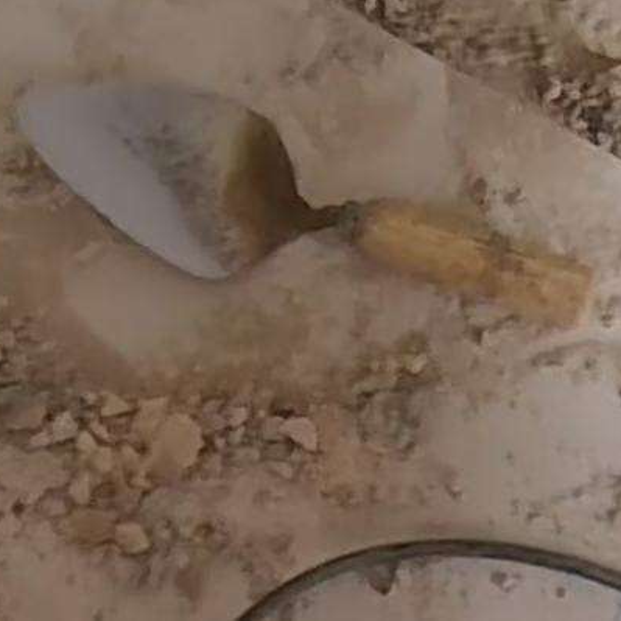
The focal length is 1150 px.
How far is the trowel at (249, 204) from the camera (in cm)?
58.8
